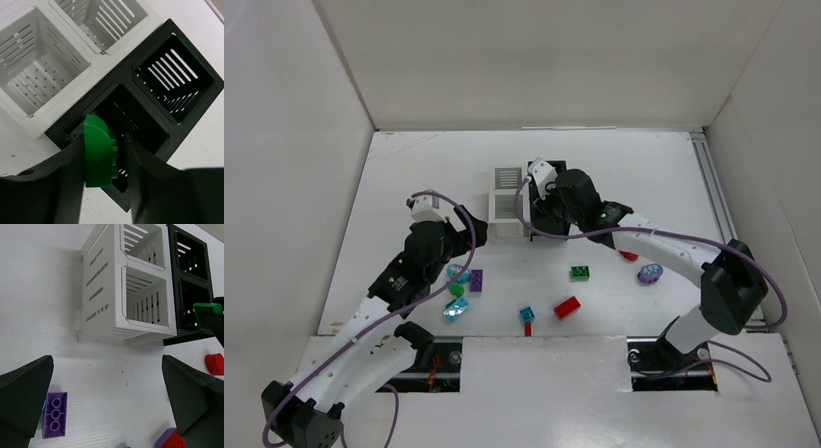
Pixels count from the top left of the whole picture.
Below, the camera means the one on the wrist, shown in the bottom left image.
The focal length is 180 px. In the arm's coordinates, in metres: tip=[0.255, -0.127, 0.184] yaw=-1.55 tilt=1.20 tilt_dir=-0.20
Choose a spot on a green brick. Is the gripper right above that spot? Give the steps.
Green brick: at (207, 311)
Going straight down, the gripper lands at: (56, 372)
Gap right in the picture ≈ 0.168 m
Gap up in the picture ≈ 0.082 m
Picture right, in the arm's axes = (cos(yaw), sin(yaw)) = (cos(-1.55), sin(-1.55)) = (0.021, -1.000)
Picture up, in the arm's axes = (-sin(yaw), cos(yaw)) = (1.000, 0.021)
Move = gap right · picture right + gap up · picture up = 0.168 · (0.021, -1.000) + 0.082 · (1.000, 0.021) = (0.086, -0.166) m
Target = tip + move = (0.255, -0.127) + (0.086, -0.166) = (0.341, -0.293) m
Distance to move = √(0.086² + (-0.166)²) = 0.187 m
Lined up (within 0.02 m)? 0.187 ≥ 0.02, so no
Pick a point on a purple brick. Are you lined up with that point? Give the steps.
Purple brick: at (55, 414)
Going straight down, the gripper lands at: (56, 372)
Gap right in the picture ≈ -0.001 m
Gap up in the picture ≈ -0.062 m
Picture right, in the arm's axes = (cos(yaw), sin(yaw)) = (cos(-1.55), sin(-1.55)) = (0.021, -1.000)
Picture up, in the arm's axes = (-sin(yaw), cos(yaw)) = (1.000, 0.021)
Move = gap right · picture right + gap up · picture up = -0.001 · (0.021, -1.000) + (-0.062) · (1.000, 0.021) = (-0.062, 0.000) m
Target = tip + move = (0.255, -0.127) + (-0.062, 0.000) = (0.193, -0.127) m
Distance to move = √((-0.062)² + 0.000²) = 0.062 m
Lined up (within 0.02 m)? 0.062 ≥ 0.02, so no
